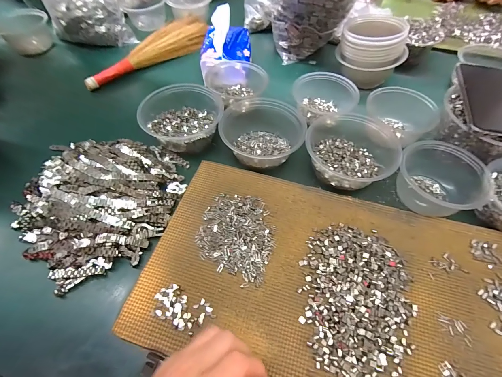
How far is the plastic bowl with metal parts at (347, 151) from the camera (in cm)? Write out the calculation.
Opposite edges: (306, 148), (402, 148)
Physical size: about 15.3 cm
Size in pixels = 402 - 306 = 96 px
Focal length: about 260 px
Distance = focal length * physical size / size in pixels = 260 * 15.3 / 96 = 41.4 cm
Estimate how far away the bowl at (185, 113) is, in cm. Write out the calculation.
Opposite edges: (136, 115), (222, 115)
Physical size: about 14.7 cm
Size in pixels = 222 - 136 = 86 px
Distance = focal length * physical size / size in pixels = 260 * 14.7 / 86 = 44.4 cm
